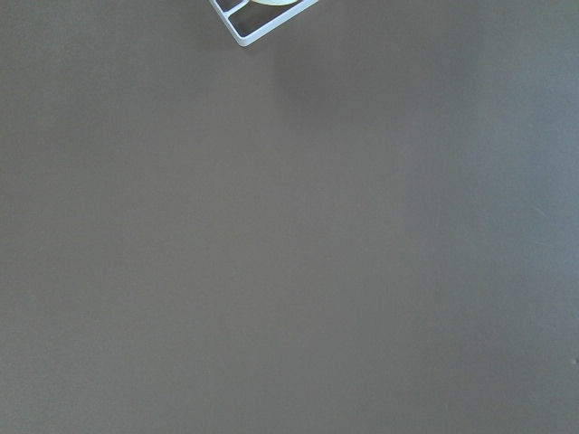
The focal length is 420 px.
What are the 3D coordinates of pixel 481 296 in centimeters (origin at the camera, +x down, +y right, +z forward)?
(6.7, 16.6, 36.5)

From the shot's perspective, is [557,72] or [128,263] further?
[557,72]

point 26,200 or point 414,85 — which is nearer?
point 26,200

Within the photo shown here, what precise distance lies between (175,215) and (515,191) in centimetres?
29.4

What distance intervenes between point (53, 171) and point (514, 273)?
0.397 metres

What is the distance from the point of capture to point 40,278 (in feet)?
1.098

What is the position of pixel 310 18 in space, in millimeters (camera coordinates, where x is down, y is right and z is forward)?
(-173, 18, 361)

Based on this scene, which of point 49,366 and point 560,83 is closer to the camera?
point 49,366

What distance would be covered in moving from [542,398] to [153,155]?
1.291ft

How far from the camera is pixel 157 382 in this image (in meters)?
0.340

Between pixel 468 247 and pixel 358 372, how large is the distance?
0.143 meters

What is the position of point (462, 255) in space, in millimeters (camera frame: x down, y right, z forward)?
(31, 150, 365)

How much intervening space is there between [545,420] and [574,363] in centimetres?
5.7

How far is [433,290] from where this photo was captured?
1.186 ft

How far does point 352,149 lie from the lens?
1.181 feet

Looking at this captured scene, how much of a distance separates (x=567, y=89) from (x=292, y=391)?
14.23 inches

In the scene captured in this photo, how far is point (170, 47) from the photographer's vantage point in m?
0.350

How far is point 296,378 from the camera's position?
0.349 m

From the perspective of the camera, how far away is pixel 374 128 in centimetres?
36.2

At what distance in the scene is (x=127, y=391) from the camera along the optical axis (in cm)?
33.7

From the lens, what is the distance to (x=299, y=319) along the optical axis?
1.151 ft
